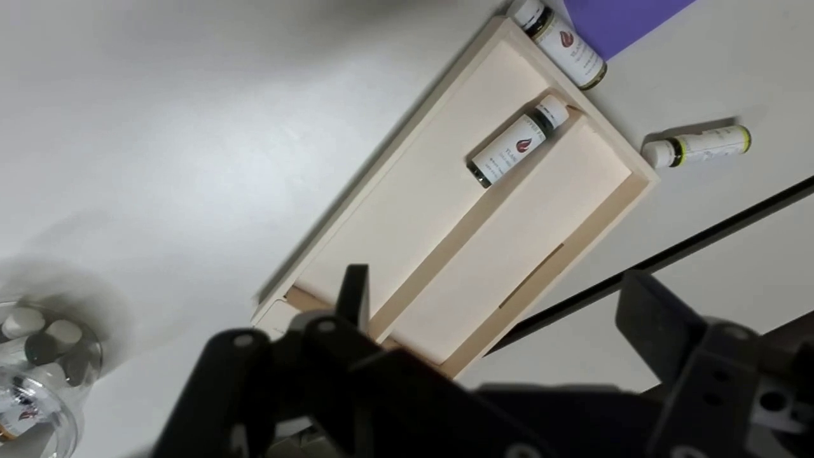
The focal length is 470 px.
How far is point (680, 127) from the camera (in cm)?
37.4
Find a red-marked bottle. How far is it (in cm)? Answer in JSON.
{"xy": [565, 48], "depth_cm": 30.8}
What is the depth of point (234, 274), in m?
0.37
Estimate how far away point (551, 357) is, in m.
0.47
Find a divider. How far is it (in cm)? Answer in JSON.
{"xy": [438, 261], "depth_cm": 38.2}
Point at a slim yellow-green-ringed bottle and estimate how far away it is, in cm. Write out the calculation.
Position in the image: (705, 145)
Edge pixels: (645, 157), (750, 136)
Apparent size = √((750 − 645)² + (157 − 136)²) = 107 px
Real size ≈ 8.3 cm
Depth = focal length × real size / apparent size = 470 × 8.3 / 107 = 36.5 cm
